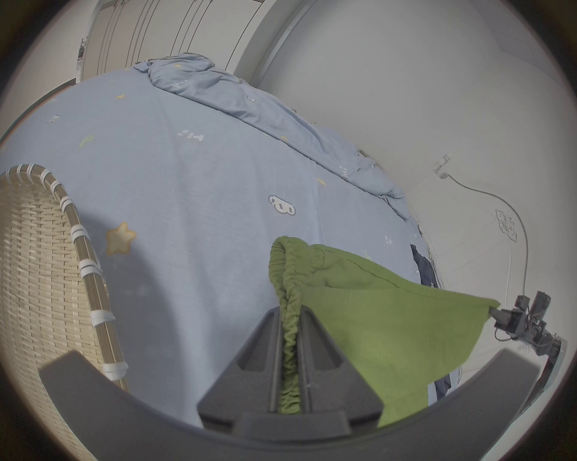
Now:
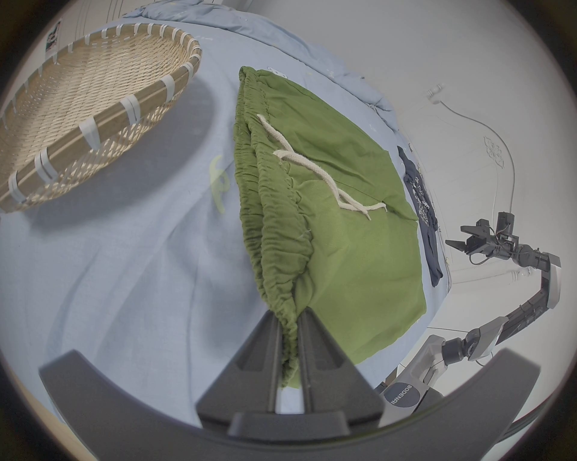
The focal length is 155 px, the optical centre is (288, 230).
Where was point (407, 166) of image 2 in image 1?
[421, 268]
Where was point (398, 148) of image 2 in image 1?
[412, 247]
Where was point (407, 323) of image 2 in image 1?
out of view
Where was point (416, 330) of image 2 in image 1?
out of view
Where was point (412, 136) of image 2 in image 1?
[421, 216]
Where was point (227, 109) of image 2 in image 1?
[200, 356]
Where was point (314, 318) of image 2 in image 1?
on the gripper
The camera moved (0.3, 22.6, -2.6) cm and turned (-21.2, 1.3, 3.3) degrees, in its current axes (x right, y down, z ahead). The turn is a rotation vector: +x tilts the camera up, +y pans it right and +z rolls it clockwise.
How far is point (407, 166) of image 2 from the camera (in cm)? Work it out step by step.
Same point in image 1: (421, 268)
Lens distortion: too large to triangulate
Depth by eye ≈ 54.9 cm
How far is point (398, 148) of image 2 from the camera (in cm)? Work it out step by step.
Same point in image 1: (412, 247)
Lens distortion: too large to triangulate
Depth by eye ≈ 58.9 cm
